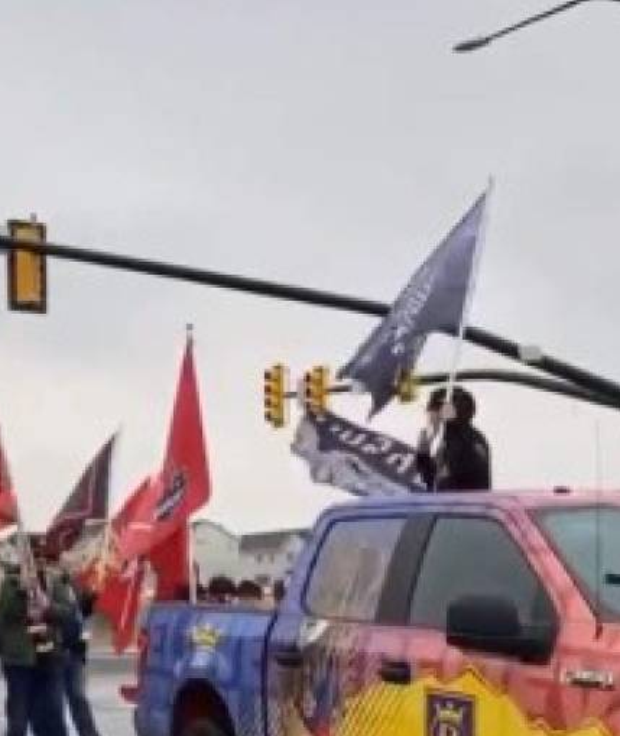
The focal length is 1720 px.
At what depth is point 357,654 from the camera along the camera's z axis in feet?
23.9

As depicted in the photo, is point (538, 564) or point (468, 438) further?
point (468, 438)

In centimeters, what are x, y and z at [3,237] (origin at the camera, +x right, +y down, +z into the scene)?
(-376, -159, 2118)

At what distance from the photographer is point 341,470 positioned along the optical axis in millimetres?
13990

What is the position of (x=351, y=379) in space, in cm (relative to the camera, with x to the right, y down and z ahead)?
(32, 9, 1305)

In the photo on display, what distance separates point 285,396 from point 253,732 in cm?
2143

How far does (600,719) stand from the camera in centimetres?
573

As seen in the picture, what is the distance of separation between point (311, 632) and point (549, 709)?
197 cm

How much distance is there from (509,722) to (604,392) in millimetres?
18690

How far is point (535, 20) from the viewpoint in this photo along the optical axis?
936 inches

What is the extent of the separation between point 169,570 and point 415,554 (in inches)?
223

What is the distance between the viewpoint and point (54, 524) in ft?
54.2

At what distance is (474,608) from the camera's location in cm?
619

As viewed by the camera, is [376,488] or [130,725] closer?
[376,488]

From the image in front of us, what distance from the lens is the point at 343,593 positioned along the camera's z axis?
7756mm

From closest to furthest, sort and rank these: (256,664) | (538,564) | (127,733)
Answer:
1. (538,564)
2. (256,664)
3. (127,733)

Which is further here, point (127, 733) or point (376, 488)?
point (127, 733)

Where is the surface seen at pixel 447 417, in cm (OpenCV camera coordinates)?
(75, 27, 940)

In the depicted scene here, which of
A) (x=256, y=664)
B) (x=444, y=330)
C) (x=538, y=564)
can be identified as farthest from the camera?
(x=444, y=330)

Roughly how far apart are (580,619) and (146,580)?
10.9 m

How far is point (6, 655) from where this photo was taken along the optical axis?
1268cm

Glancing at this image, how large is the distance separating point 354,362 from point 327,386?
14758 mm

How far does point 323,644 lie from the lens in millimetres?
7628
